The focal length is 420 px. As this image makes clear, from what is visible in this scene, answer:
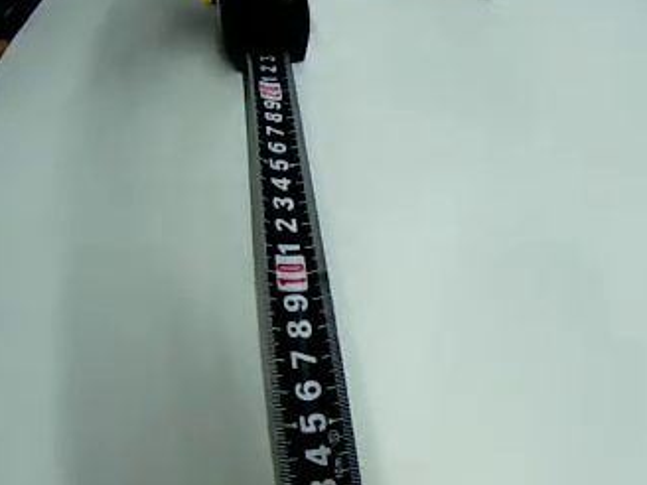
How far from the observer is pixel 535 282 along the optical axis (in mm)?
146

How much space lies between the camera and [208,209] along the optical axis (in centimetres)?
16.8

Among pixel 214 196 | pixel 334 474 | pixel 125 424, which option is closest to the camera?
pixel 334 474

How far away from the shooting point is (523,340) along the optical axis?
13.5cm

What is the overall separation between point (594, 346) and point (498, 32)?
20.7cm

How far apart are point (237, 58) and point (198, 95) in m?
0.030

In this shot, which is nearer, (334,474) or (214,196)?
(334,474)

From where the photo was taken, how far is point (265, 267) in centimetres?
14.2

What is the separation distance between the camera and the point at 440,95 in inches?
7.79

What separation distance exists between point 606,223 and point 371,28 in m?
0.171

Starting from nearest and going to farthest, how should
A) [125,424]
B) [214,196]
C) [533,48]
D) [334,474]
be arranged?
[334,474]
[125,424]
[214,196]
[533,48]

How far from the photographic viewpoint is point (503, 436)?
0.119 meters

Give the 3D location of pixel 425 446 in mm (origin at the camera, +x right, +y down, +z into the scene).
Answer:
(33, 65, 119)

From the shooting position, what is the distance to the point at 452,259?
152mm

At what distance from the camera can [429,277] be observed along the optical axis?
0.149 m

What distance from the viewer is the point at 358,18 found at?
0.238 meters

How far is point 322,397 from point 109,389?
0.267ft

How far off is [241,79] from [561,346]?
196mm

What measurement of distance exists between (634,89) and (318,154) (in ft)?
0.747

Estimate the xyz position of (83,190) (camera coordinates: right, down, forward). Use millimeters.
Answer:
(-116, -32, 181)

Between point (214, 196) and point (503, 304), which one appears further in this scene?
point (214, 196)

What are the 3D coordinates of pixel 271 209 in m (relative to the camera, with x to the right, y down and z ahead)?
(-0.019, -0.012, 0.153)
